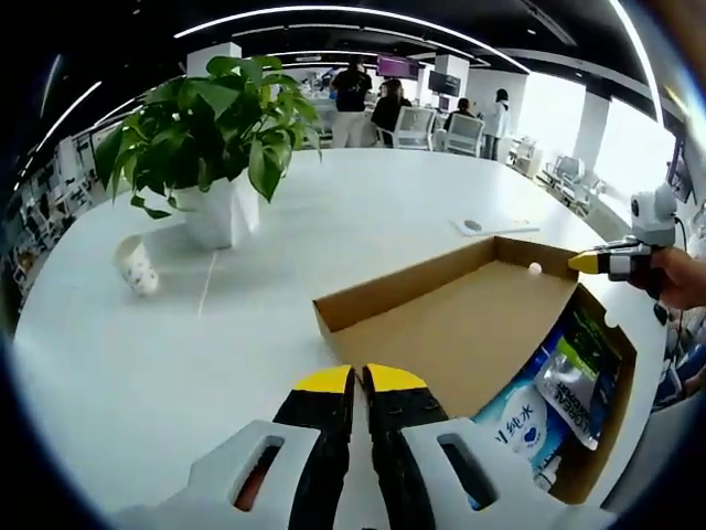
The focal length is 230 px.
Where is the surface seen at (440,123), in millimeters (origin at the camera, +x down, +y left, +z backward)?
(-2172, -1227, -2996)

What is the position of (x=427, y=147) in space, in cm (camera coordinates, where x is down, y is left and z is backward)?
(-139.2, -79.2, -247.8)

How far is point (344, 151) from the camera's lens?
31.79 inches

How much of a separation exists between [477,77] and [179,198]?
7205 mm

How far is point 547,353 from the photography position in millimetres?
164

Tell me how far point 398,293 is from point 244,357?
0.622ft

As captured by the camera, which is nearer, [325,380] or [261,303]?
[325,380]

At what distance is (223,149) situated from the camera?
22.8cm

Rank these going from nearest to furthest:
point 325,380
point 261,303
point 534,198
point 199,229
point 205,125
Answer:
1. point 325,380
2. point 205,125
3. point 261,303
4. point 199,229
5. point 534,198

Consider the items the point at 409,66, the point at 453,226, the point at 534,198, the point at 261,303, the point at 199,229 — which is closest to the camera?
the point at 261,303

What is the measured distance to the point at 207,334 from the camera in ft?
0.76

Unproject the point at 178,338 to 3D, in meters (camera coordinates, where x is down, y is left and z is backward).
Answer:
(0.096, 0.235, -0.220)

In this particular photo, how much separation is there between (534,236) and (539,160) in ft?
15.29

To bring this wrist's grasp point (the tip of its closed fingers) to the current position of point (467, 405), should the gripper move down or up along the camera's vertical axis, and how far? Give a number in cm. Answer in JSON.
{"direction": "down", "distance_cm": 4.3}

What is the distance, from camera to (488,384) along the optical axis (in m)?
0.13

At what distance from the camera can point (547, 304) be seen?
0.639ft

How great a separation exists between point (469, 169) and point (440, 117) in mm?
3009

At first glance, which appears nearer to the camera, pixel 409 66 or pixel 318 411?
pixel 318 411

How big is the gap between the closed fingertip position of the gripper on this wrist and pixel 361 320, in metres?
0.12

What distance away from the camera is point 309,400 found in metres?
0.08

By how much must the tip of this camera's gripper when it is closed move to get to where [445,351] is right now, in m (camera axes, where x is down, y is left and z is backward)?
(0.025, -0.074, -0.057)

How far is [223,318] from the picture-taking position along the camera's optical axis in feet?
0.83

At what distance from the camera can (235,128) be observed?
218mm

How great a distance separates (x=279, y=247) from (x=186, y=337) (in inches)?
7.97

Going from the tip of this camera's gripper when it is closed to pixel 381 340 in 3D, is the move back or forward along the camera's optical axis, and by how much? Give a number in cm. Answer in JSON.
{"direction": "forward", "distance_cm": 9.0}

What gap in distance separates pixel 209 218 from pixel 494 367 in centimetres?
39.8

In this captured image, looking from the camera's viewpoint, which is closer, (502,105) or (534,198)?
(534,198)
